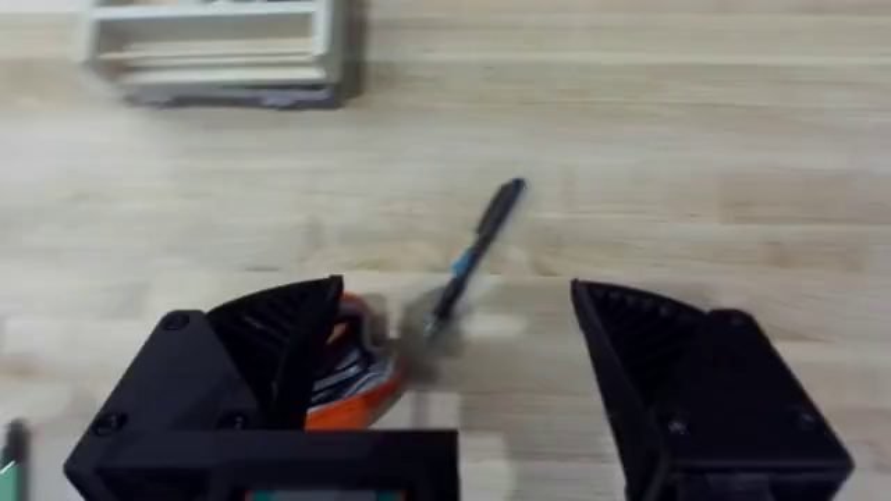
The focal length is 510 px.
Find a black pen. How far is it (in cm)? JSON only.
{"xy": [508, 194], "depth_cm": 41.2}
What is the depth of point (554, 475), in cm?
37.5
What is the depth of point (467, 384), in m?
0.39
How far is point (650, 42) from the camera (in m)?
0.43
